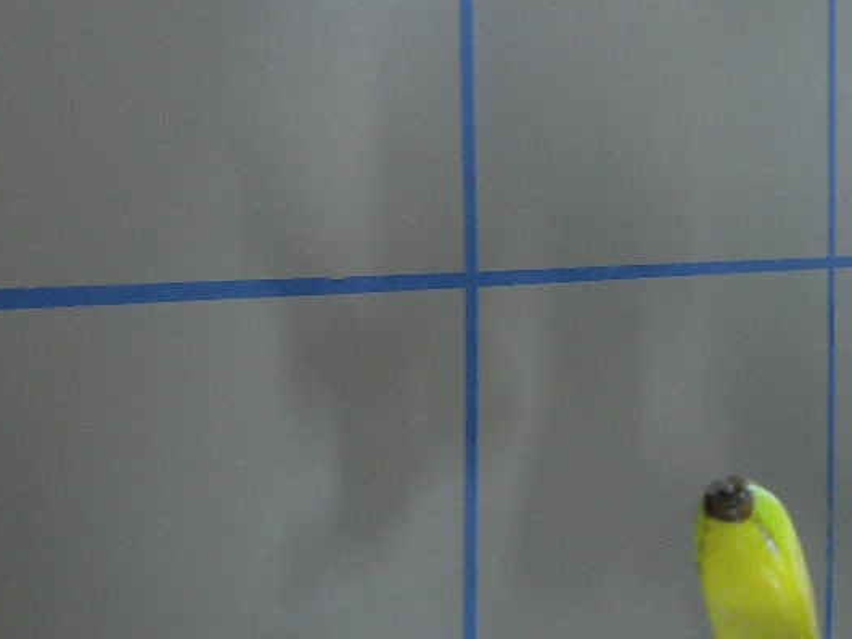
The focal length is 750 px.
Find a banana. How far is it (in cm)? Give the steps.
Position in the image: (754, 582)
Edge pixels: (697, 568), (802, 552)
Size in pixels = √((802 - 697)² + (568 - 552)²) = 106 px
Actual size ≈ 3.9 cm
Distance = focal length × actual size / size in pixels = 750 × 3.9 / 106 = 27.6 cm
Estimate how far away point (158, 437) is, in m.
0.39
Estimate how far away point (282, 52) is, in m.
0.42
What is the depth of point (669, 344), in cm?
56.8
